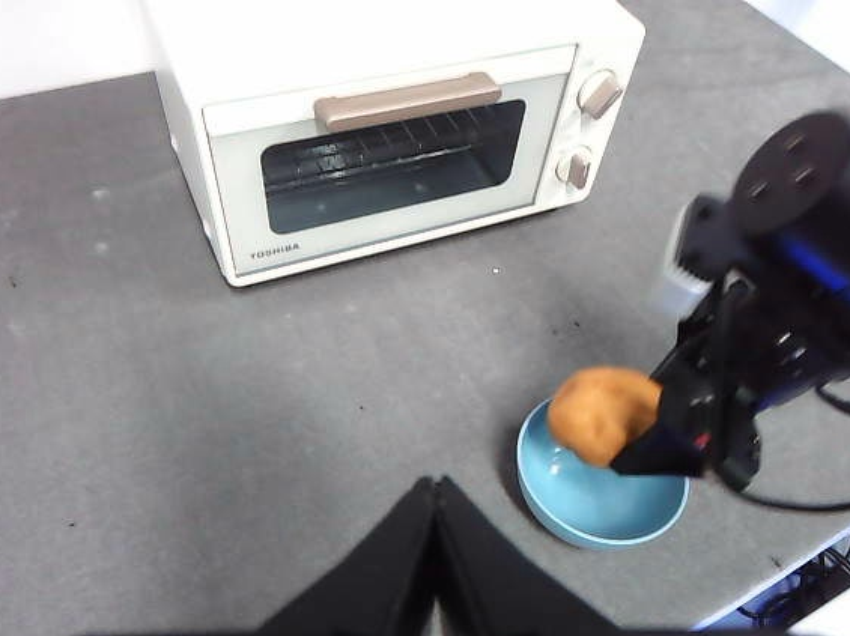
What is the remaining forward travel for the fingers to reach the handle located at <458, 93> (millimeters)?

The handle located at <458, 93>: 413 mm.

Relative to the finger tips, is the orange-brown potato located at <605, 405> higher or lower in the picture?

The orange-brown potato located at <605, 405> is higher in the picture.

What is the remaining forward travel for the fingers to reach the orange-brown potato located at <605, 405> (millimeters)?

The orange-brown potato located at <605, 405>: 294 mm.

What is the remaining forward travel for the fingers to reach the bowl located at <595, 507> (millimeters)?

The bowl located at <595, 507>: 330 mm.

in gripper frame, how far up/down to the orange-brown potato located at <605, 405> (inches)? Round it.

Move the gripper 4 in down.

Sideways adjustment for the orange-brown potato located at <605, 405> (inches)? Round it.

It's 4 in right.

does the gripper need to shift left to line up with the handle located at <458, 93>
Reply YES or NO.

NO

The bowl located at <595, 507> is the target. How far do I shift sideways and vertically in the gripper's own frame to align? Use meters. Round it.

Move 0.12 m right and 0.21 m down.

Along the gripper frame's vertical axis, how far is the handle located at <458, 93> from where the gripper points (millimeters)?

Go 79 mm up.

